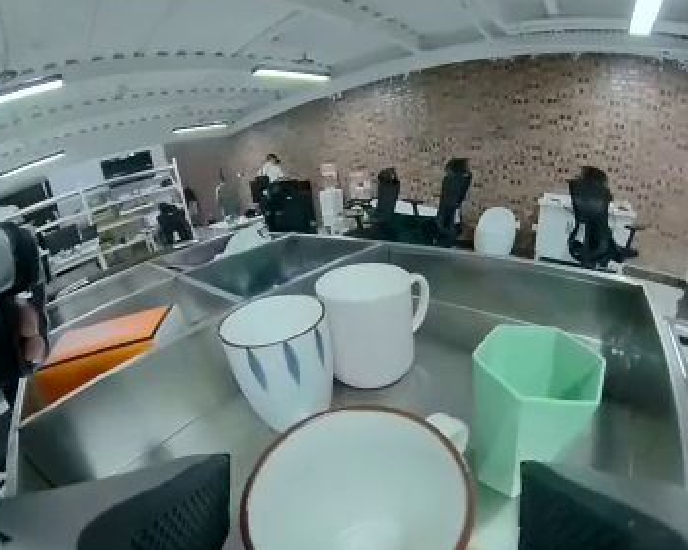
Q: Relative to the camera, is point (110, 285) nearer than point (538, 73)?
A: yes
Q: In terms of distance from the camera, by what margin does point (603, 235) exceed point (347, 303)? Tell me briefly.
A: Around 1.74 m deeper.
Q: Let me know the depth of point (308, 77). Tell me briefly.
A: I'd say 3.82 m.
